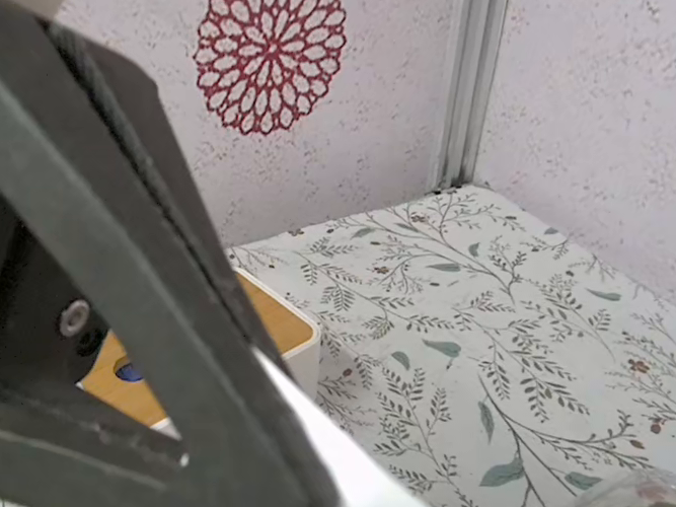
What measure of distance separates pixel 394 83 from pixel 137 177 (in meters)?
0.776

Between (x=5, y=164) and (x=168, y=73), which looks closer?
(x=5, y=164)

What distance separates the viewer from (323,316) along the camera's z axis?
63.6 cm

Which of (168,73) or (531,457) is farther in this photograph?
(168,73)

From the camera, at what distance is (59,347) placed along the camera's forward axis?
0.109 meters

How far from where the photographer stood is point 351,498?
0.256 feet

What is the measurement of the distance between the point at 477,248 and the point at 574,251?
8.8 cm

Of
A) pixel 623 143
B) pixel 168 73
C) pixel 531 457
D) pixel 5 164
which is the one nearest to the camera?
pixel 5 164

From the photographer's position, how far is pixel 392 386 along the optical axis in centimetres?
56.4

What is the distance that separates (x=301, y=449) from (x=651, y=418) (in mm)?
539

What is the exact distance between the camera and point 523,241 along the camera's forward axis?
0.762 metres

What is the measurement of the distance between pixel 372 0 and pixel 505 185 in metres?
0.255

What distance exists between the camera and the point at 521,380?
582mm

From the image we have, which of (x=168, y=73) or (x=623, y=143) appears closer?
(x=168, y=73)

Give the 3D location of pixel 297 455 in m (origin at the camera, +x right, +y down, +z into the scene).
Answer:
(-0.005, 0.021, 0.077)

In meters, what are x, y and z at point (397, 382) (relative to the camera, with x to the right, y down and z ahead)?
(0.043, 0.098, 0.568)

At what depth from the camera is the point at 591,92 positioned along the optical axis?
752mm

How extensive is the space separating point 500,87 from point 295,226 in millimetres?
267

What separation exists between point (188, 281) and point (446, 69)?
822 mm

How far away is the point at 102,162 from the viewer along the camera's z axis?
0.080 meters

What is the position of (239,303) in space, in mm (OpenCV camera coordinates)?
(-13, 6, 85)

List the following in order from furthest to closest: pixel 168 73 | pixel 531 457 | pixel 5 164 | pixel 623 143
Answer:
pixel 623 143 → pixel 168 73 → pixel 531 457 → pixel 5 164

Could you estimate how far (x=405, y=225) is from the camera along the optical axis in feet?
2.555
